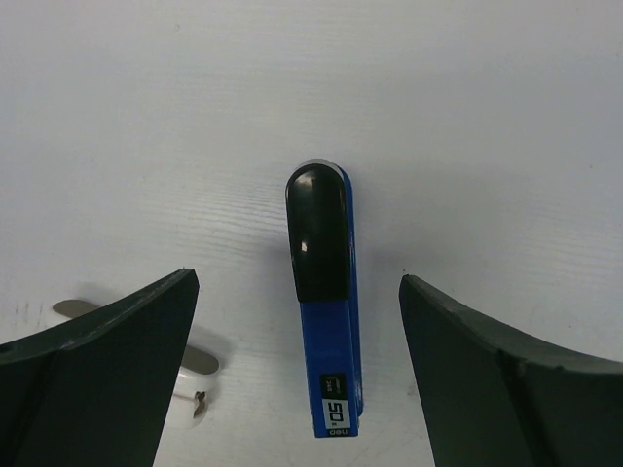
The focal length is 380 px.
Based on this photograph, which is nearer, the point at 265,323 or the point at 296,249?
the point at 296,249

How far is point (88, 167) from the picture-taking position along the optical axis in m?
0.24

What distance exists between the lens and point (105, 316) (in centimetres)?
9.5

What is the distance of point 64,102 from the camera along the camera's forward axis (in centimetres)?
23.5

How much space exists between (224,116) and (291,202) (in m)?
0.09

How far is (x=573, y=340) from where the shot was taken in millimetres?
223

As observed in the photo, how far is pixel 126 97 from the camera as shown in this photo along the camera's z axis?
0.23 m

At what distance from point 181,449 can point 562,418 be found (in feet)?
0.81

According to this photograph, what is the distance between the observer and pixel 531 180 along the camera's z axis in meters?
0.22

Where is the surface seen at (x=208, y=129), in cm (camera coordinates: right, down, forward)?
(-6.1, -6.5, 23.0)

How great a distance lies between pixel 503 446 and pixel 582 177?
0.20m

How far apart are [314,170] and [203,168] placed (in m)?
0.09

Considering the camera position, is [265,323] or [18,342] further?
[265,323]

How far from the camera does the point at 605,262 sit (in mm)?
220

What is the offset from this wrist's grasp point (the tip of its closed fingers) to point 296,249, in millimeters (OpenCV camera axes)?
(-1, -12, 25)

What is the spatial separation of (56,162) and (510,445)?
27.1 centimetres

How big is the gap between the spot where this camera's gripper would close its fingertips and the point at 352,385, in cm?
7.7

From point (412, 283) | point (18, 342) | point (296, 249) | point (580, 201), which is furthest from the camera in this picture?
point (580, 201)

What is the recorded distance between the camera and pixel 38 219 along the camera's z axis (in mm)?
240

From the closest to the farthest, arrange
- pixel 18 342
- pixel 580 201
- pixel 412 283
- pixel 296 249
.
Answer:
1. pixel 18 342
2. pixel 412 283
3. pixel 296 249
4. pixel 580 201

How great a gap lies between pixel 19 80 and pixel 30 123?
27 millimetres

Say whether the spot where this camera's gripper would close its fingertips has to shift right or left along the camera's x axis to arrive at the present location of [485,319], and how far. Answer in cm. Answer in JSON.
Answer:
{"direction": "right", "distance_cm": 4.9}

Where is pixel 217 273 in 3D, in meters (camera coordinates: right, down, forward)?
(-0.056, 0.022, 0.234)

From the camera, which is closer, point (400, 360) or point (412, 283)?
point (412, 283)

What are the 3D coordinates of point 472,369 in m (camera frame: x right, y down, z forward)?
(0.035, 0.028, 0.081)

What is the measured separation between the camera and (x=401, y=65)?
0.22 meters

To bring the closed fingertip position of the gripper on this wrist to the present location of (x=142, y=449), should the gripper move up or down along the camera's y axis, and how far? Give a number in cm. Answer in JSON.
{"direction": "down", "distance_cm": 4.1}
